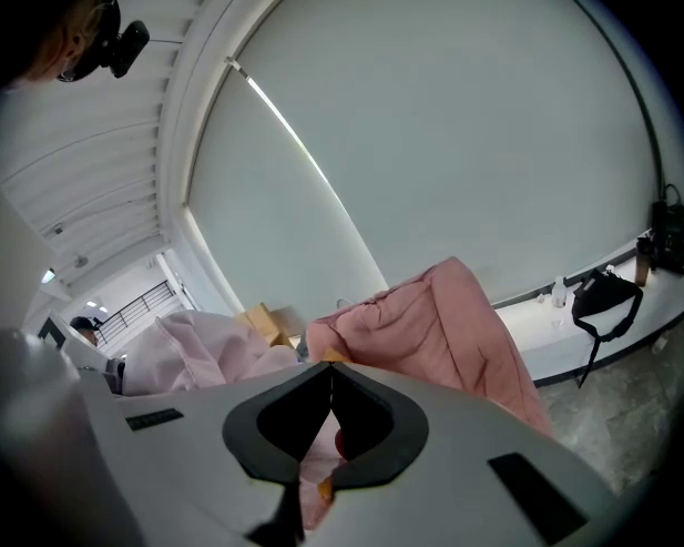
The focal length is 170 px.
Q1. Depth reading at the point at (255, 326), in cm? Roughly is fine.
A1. About 144 centimetres from the camera.

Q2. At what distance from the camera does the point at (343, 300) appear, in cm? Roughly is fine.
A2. The camera is 110 centimetres from the point at (343, 300).

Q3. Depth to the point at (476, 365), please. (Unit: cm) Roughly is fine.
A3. 37 centimetres.

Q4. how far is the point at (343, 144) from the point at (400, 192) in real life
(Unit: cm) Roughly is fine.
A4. I'd say 33 centimetres.

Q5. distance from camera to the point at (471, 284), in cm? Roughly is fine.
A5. Its depth is about 42 centimetres.

